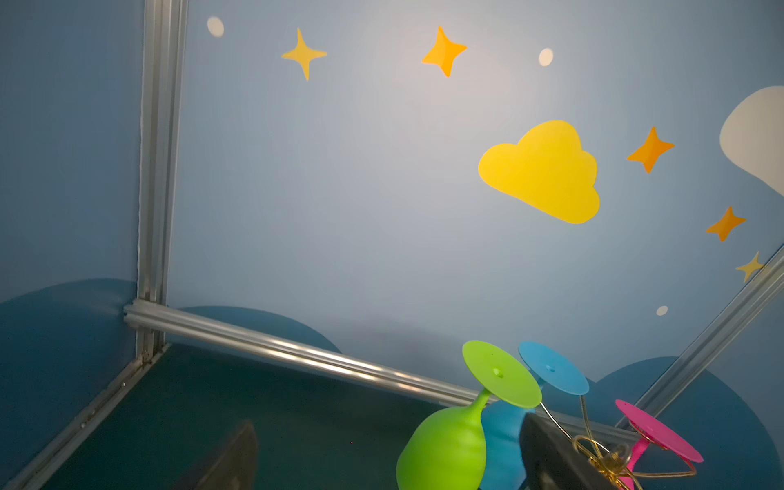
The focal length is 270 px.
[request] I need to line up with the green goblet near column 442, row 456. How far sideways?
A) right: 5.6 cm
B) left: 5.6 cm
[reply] A) right: 5.6 cm
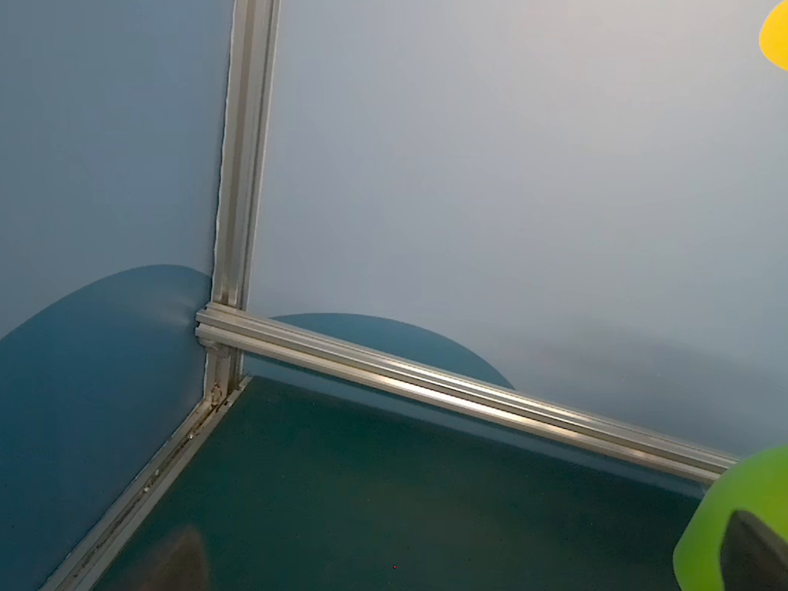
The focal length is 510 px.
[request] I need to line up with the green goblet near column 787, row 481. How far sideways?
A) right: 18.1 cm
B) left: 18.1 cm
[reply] A) right: 18.1 cm
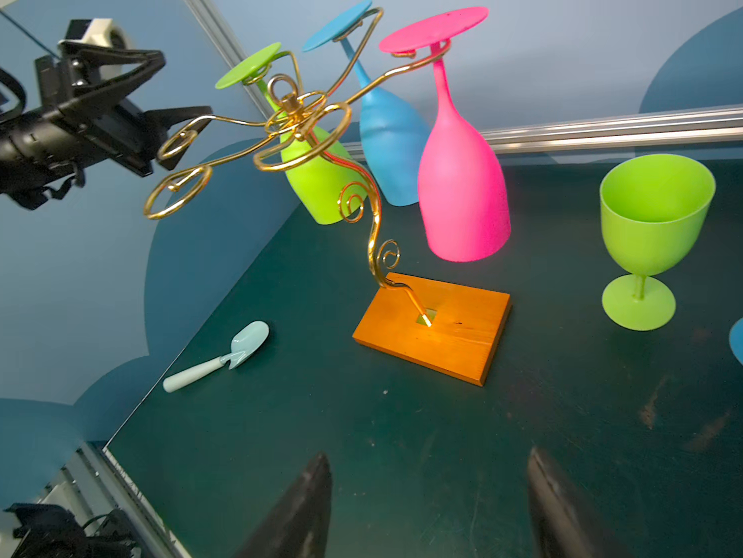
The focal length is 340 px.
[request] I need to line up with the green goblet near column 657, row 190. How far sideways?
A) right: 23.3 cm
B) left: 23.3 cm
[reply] A) right: 23.3 cm
